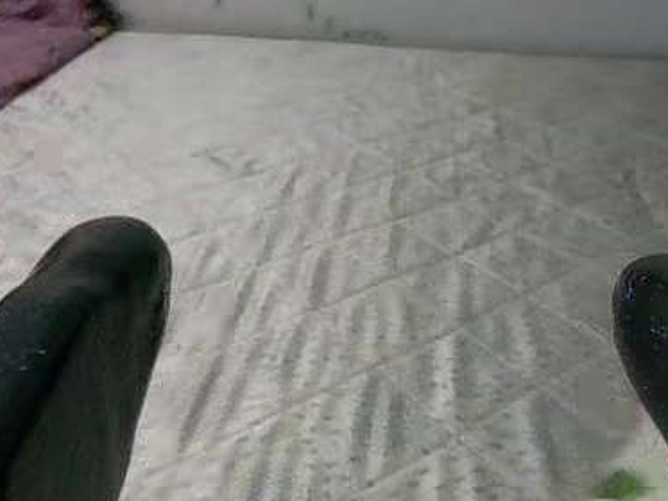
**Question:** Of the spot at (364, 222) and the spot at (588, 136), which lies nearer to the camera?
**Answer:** The spot at (364, 222)

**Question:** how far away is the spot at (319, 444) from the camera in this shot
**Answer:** 57.0cm

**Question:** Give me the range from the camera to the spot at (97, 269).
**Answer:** 8.3cm

